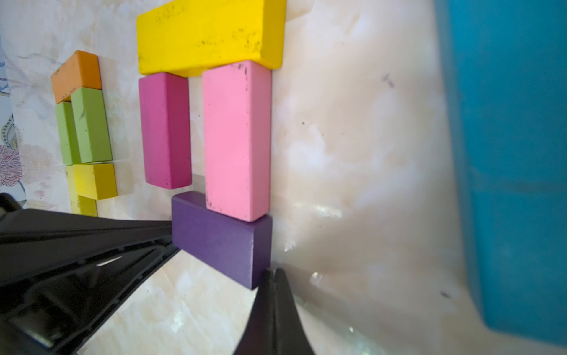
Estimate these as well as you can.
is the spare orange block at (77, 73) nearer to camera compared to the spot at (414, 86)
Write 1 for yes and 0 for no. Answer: 0
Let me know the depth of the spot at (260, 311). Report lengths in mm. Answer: 69 millimeters
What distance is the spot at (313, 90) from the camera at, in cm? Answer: 8.0 centimeters
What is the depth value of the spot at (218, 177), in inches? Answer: 3.5 inches
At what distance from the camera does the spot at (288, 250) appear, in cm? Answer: 9.5 centimeters
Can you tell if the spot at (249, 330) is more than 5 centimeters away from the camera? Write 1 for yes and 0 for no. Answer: 1
